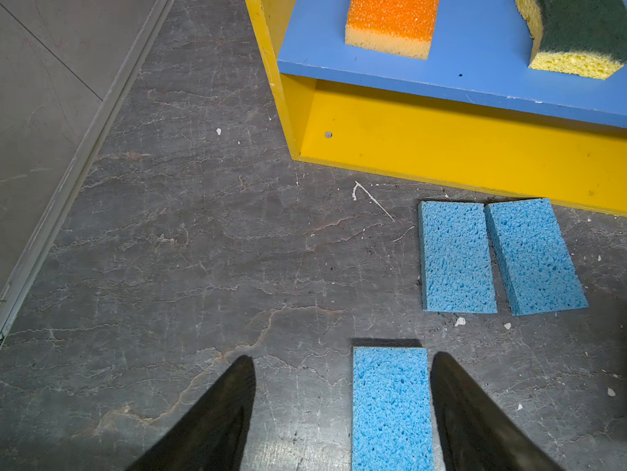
Someone sees this photo directly on a screen. Which half, left or right, should they look at to find the light-blue sponge @ (455, 252)?
=> right
Would cropping away the left half of this picture keep the light-blue sponge @ (455, 252) in view?
=> yes
